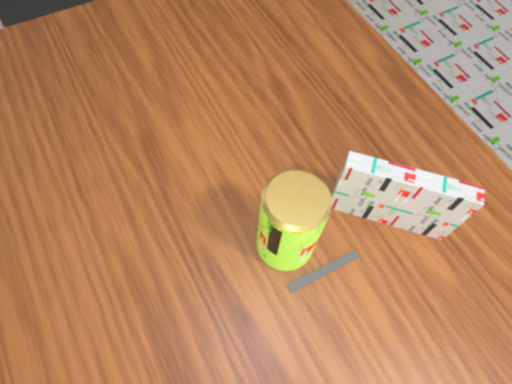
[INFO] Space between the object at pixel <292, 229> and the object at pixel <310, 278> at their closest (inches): 0.4
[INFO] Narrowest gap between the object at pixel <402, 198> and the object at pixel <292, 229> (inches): 1.6
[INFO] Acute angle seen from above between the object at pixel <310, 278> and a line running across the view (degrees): 28
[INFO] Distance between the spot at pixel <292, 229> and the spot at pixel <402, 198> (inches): 5.9
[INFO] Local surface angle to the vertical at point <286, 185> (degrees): 90
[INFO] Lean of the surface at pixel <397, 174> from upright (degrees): 90
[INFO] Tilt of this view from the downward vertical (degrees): 28
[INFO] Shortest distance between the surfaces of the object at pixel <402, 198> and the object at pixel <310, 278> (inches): 1.8
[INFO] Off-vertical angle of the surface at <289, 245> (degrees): 0
